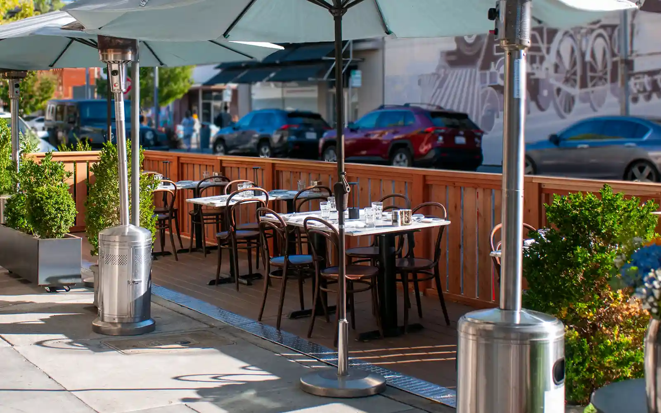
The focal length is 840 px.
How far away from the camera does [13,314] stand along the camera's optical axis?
304 inches

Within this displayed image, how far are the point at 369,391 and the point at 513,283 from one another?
5.74 feet

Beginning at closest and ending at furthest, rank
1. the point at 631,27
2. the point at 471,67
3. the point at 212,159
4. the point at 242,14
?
the point at 242,14
the point at 212,159
the point at 631,27
the point at 471,67

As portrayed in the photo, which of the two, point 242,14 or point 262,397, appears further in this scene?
point 242,14

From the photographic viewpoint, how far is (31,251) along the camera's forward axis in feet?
29.0

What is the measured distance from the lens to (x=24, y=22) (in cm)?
934

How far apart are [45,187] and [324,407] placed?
4.80m

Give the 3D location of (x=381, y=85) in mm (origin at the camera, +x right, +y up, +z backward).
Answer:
(1923, 4574, -32000)

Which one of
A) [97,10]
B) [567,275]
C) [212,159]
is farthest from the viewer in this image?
[212,159]

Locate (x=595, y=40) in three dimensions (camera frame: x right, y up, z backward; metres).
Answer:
(7.09, 4.44, -22.64)

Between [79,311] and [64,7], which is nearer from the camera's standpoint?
[64,7]

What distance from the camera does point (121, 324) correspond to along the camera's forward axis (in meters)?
6.98

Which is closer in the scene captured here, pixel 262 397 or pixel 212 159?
pixel 262 397

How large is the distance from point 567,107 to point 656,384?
21.6 meters

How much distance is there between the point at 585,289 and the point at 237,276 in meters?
4.77

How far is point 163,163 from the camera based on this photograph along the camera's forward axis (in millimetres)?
13328

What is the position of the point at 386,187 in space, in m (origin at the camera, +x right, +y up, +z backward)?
(0.61, 0.20, -9.15)

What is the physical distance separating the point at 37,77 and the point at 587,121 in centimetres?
2359

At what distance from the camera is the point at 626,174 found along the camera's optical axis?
16766 mm

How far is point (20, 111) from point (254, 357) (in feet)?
73.3

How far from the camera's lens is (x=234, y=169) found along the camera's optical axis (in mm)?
11789

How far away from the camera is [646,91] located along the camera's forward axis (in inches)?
839

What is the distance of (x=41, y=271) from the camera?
8.64 meters
